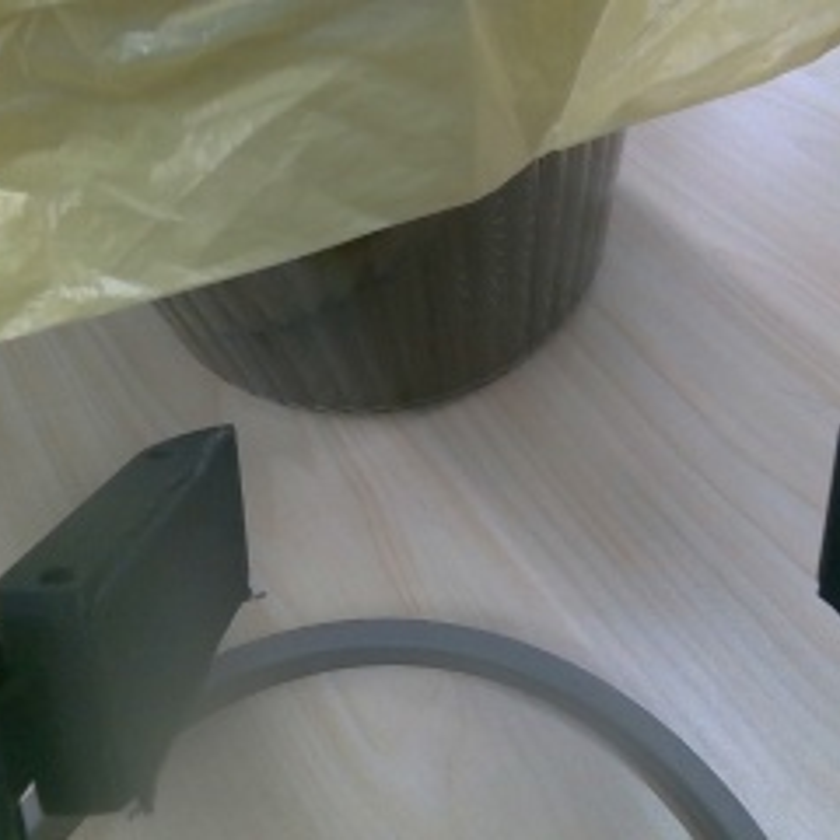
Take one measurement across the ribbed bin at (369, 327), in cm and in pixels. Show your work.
Physical size ~ 13.1 cm
Edge pixels: (227, 378), (604, 236)
Size in the image = sqrt((604 - 227)**2 + (378 - 236)**2) = 403 px
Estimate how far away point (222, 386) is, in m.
0.263
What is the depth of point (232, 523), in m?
0.097
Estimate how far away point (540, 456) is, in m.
0.238
